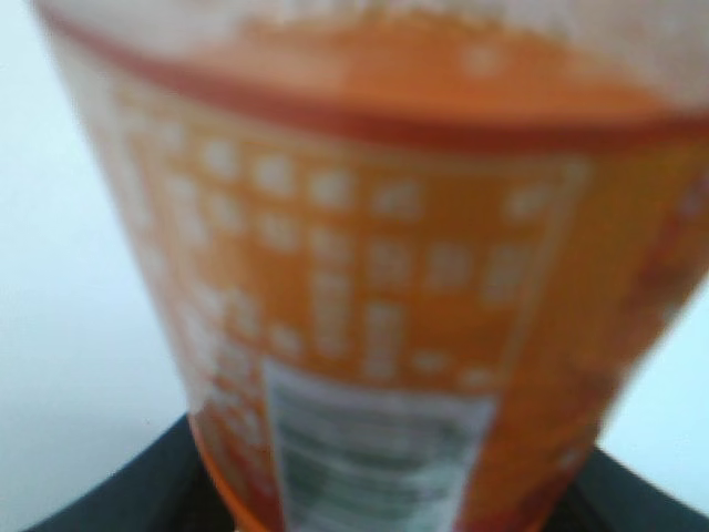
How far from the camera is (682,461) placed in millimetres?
174

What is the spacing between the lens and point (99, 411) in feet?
0.58

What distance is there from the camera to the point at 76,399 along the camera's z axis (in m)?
0.18

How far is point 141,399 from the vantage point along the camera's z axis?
0.597 feet

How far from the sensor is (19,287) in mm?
213

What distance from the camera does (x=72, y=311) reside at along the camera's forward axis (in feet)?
0.68

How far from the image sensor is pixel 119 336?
0.20 metres

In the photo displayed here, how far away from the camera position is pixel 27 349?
7.57 inches

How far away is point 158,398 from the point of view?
7.17 inches
